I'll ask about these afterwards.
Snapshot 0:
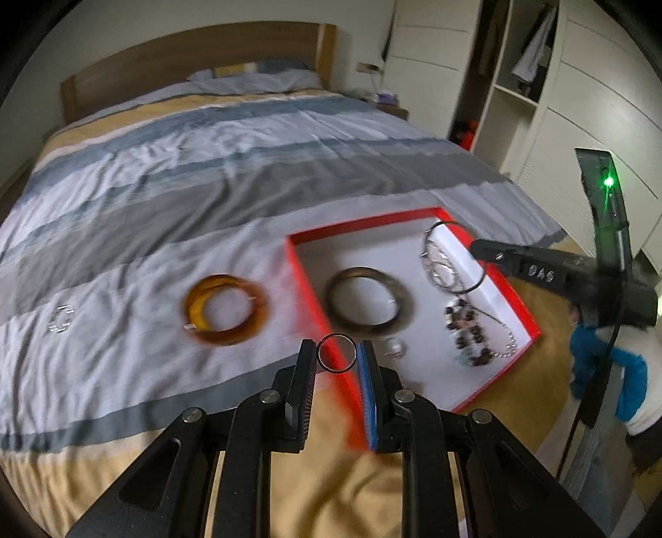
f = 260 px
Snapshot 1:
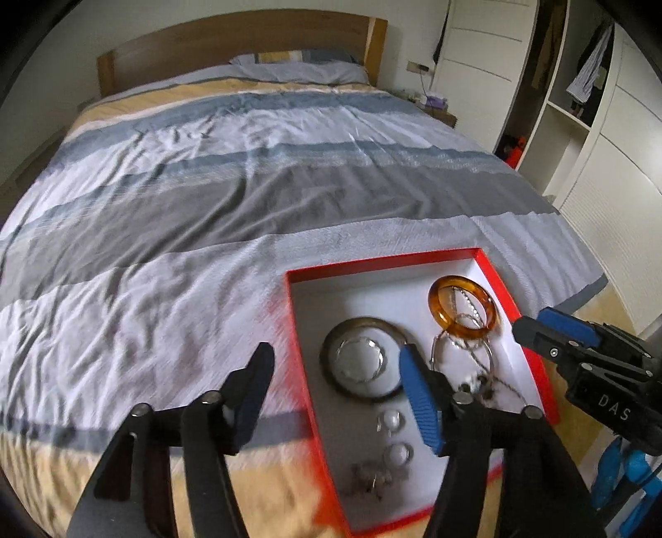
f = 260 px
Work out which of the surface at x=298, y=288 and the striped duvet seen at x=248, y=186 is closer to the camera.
surface at x=298, y=288
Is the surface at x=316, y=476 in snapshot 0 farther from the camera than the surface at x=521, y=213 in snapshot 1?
Nope
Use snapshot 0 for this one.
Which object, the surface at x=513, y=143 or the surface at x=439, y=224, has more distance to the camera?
surface at x=513, y=143
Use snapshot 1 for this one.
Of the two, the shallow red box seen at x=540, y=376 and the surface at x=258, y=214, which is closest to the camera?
shallow red box seen at x=540, y=376
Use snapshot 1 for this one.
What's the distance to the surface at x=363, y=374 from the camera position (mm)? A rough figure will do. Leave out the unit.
193
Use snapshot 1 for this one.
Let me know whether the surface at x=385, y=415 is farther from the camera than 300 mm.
Nope
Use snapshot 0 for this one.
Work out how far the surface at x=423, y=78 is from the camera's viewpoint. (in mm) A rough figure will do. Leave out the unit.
1228
